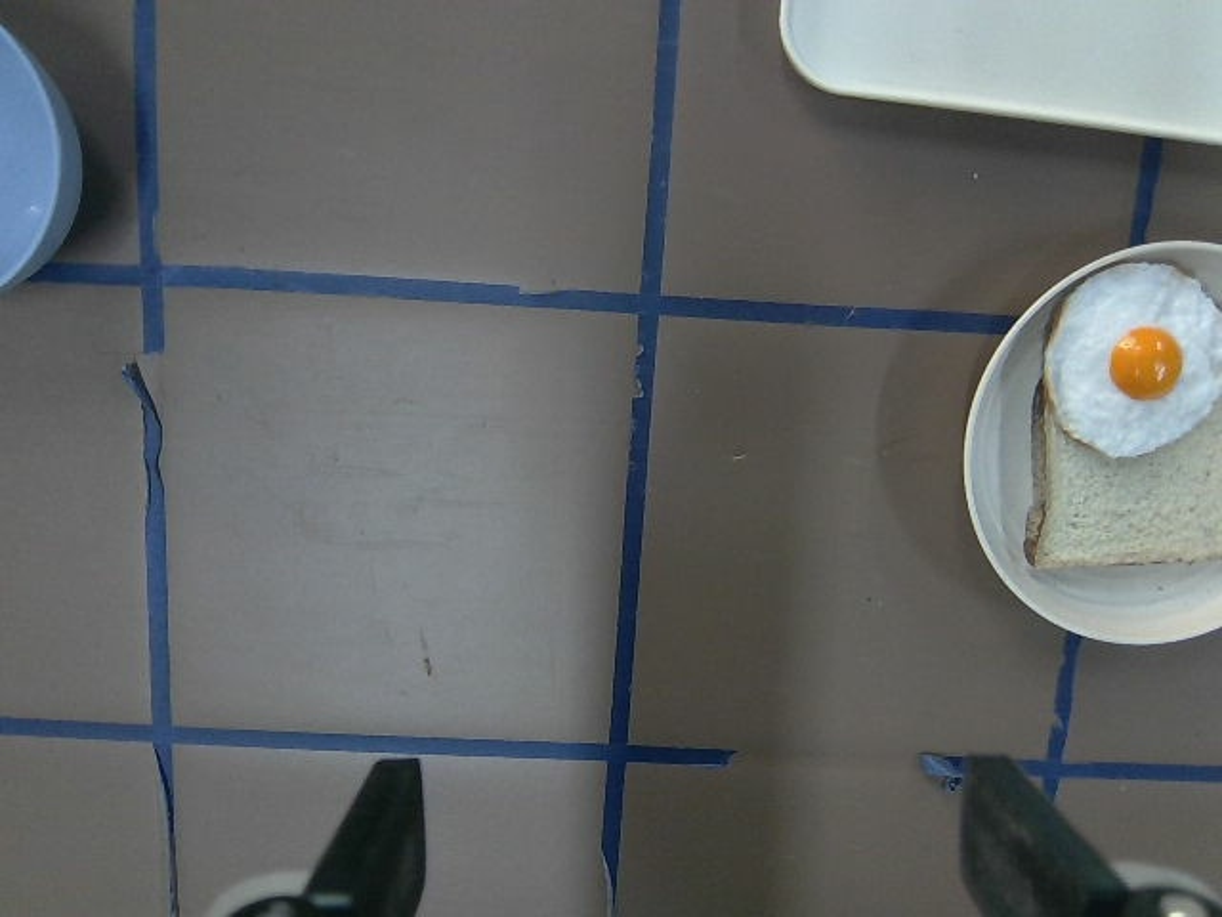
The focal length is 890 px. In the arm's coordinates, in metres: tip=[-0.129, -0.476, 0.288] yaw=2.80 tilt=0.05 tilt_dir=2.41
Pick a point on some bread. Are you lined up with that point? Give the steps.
Bread: pixel (1104, 511)
Going straight down, the gripper lands at: (620, 499)
Gap right in the picture ≈ 0.241 m
Gap up in the picture ≈ -0.010 m
Picture right, in the arm's axes = (cos(yaw), sin(yaw)) = (cos(2.80), sin(2.80)) = (-0.942, 0.335)
Picture up, in the arm's axes = (-sin(yaw), cos(yaw)) = (-0.335, -0.942)
Move = gap right × picture right + gap up × picture up = 0.241 × (-0.942, 0.335) + (-0.010) × (-0.335, -0.942) = (-0.224, 0.090) m
New position = tip + move = (-0.129, -0.476) + (-0.224, 0.090) = (-0.353, -0.386) m
Distance to move = √((-0.224)² + 0.090²) = 0.241 m
Lined up (within 0.02 m)? 0.241 ≥ 0.02, so no
